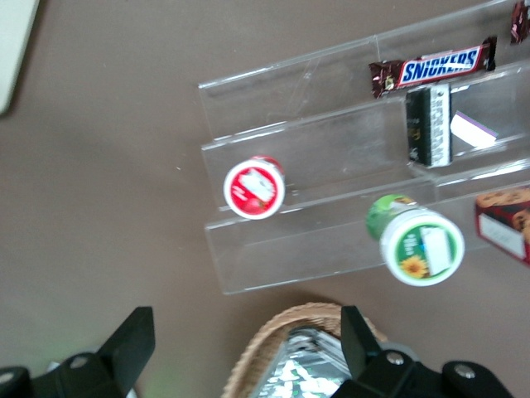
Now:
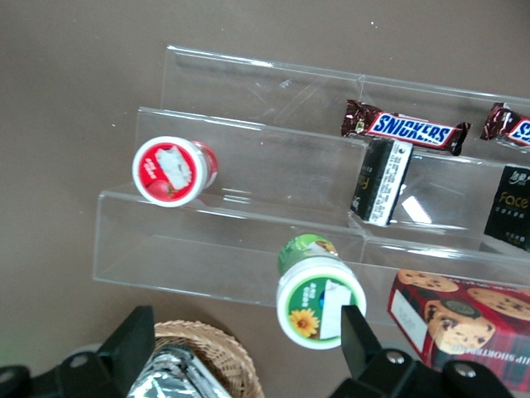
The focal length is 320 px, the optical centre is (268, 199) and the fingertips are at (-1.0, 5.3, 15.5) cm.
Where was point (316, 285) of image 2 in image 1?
[414, 235]
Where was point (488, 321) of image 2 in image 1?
out of view
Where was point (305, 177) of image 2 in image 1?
[359, 149]
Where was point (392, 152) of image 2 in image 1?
[432, 99]
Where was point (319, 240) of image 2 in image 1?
[396, 197]
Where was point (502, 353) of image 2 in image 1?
out of view
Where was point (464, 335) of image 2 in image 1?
out of view
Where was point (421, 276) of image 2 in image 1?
[499, 195]
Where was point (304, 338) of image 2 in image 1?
[419, 279]
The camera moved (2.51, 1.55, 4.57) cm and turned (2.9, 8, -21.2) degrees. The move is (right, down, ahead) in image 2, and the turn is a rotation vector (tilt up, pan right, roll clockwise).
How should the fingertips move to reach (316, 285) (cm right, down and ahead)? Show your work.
Match in image 1: (414, 235)
Lens distortion: small
With the camera's turn undone = (414, 235) rotated by (-2.9, -8, 21.2) degrees = (341, 290)
Shift in x = 341 - 316 = 25 px
Pixels from centre = 341 - 268 = 73 px
Depth = (focal length * move right - pixels from centre * move ahead) / shift = (320 * 2.51 - 73 * 4.57) / 25 = (803.2 - 333.61) / 25 = 469.59 / 25 = 18.8 cm
Right of the camera = (x - centre x) * depth / focal length = (316 - 268) * 18.8 / 320 = 2.8 cm
Down from the camera = (y - centre y) * depth / focal length = (285 - 199) * 18.8 / 320 = 5.1 cm
From the fingertips = (right, down, depth) - fingertips = (2.8, 5.1, 18.8) - (-1.0, 5.3, 15.5) = (3.8, -0.2, 3.3) cm
Between the fingers? no
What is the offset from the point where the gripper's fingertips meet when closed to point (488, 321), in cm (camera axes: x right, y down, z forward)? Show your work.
Match in image 1: out of view, so can't triangulate
Depth ≈ 20.1 cm
Right of the camera ≈ 14.0 cm
Down from the camera ≈ 7.7 cm
From the fingertips = (right, down, depth) - fingertips = (14.0, 7.7, 20.1) - (-1.0, 5.3, 15.5) = (15.0, 2.4, 4.6) cm
Between the fingers? no
